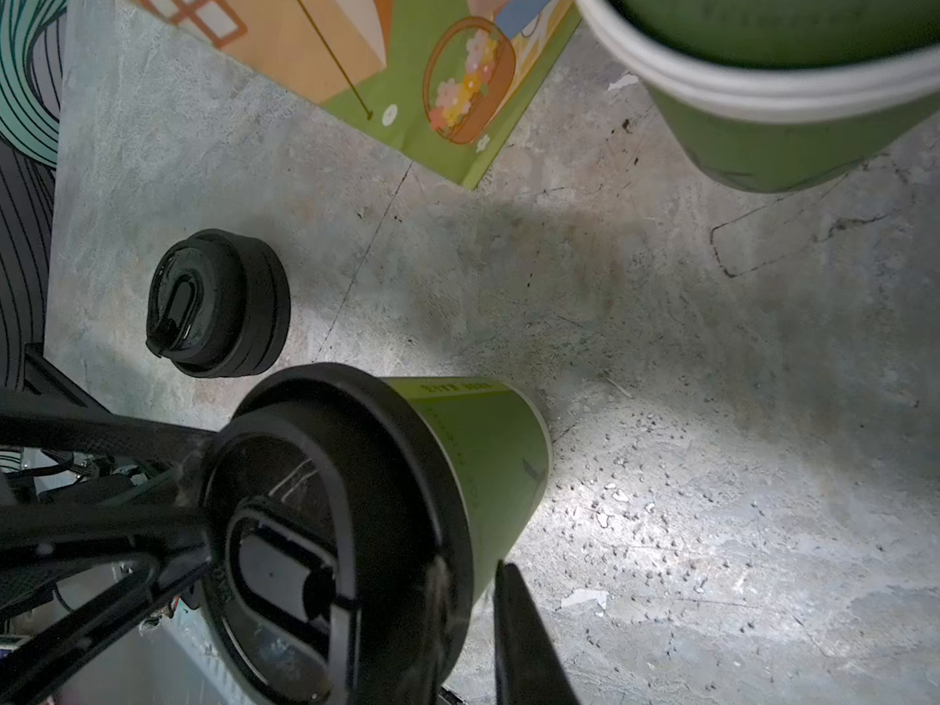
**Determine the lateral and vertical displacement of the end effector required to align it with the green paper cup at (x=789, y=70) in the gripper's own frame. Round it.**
2 inches right and 4 inches up

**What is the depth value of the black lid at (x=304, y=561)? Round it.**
about 4 inches

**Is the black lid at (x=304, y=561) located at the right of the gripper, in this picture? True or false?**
false

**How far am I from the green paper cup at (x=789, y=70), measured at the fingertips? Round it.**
about 4 inches

